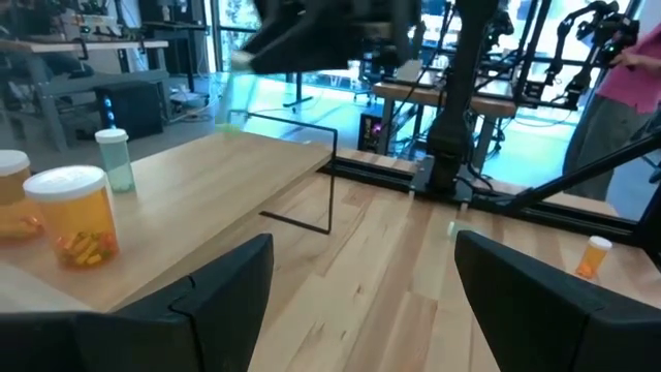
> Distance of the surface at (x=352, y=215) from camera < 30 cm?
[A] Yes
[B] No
[B] No
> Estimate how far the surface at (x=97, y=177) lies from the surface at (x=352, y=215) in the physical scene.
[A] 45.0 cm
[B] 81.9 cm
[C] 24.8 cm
[A] 45.0 cm
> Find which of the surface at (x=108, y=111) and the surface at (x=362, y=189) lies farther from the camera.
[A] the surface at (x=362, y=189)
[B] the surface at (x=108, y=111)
[B] the surface at (x=108, y=111)
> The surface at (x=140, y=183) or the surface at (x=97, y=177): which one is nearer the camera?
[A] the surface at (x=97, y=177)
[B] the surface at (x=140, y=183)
[A] the surface at (x=97, y=177)
